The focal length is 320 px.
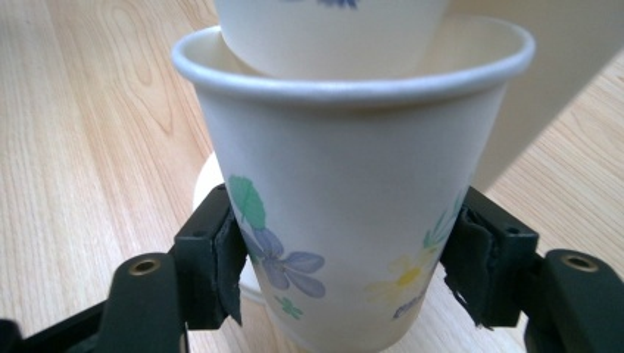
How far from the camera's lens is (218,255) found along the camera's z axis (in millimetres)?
70

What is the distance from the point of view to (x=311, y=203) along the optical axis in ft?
0.173

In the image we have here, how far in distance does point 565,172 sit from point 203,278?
204mm

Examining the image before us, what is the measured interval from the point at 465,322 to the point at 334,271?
0.104 meters

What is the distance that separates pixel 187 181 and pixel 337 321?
0.122 m

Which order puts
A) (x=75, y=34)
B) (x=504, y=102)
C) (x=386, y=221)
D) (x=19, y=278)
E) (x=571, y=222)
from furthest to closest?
(x=75, y=34) → (x=571, y=222) → (x=19, y=278) → (x=504, y=102) → (x=386, y=221)

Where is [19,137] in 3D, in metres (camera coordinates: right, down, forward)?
(-0.168, -0.022, 0.183)

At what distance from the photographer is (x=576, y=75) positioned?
89 millimetres

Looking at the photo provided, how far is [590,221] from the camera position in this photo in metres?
0.165

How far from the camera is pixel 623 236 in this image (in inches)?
6.33

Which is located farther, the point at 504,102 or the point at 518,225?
the point at 504,102

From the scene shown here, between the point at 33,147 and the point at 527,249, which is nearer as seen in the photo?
the point at 527,249

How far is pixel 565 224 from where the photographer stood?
16.3 centimetres

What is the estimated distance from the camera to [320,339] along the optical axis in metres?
0.084

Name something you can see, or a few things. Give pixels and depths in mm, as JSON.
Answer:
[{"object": "lowest flowered paper cup", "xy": [346, 168], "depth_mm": 47}]

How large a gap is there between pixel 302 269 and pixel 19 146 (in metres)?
0.202

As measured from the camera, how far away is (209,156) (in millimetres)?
165

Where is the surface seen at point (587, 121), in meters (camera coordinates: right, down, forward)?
(0.178, -0.035, 0.204)
